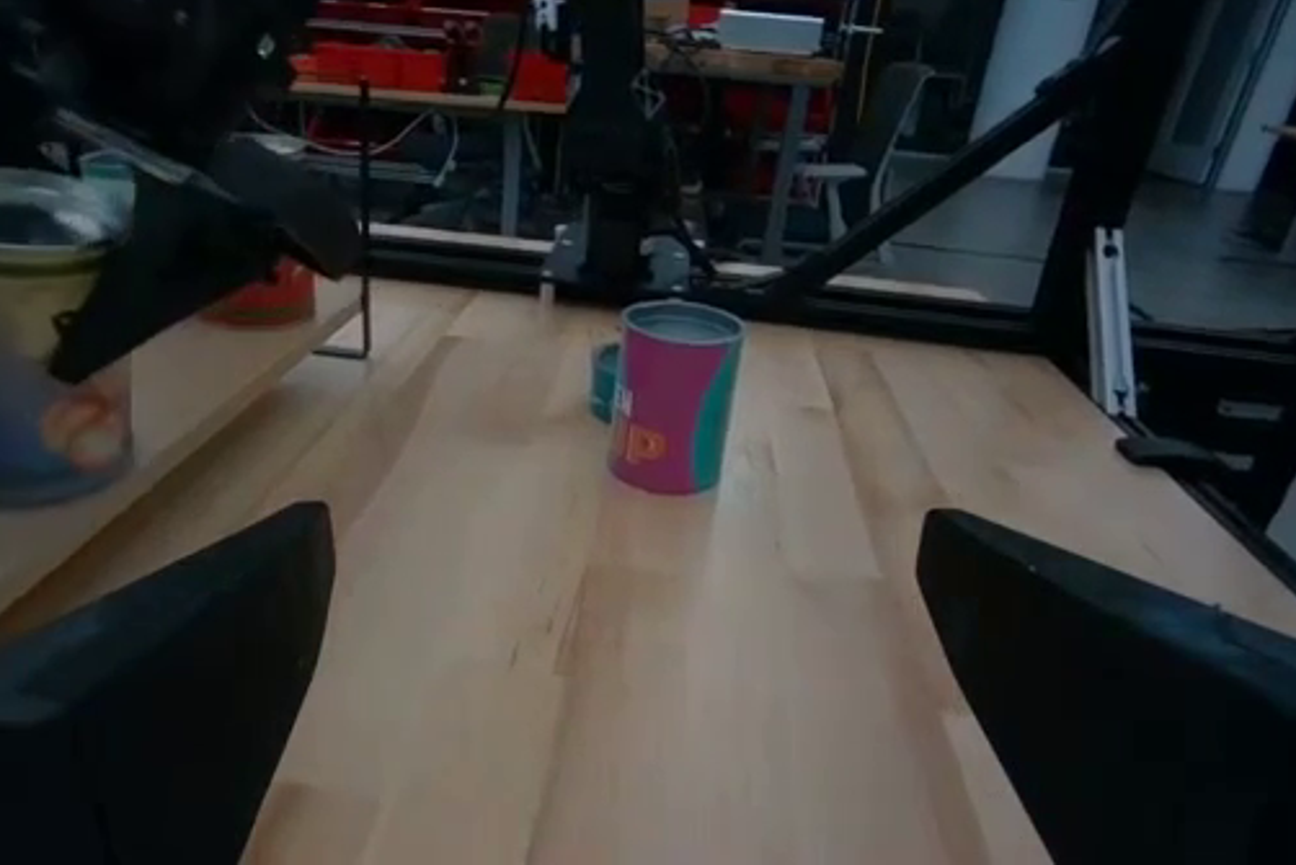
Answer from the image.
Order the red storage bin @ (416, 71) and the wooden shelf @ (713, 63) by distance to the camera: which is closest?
the wooden shelf
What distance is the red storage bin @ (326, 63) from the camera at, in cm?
295.7 centimeters
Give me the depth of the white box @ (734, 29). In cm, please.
236.9 centimeters
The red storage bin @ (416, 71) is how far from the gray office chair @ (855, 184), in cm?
154.9 centimeters
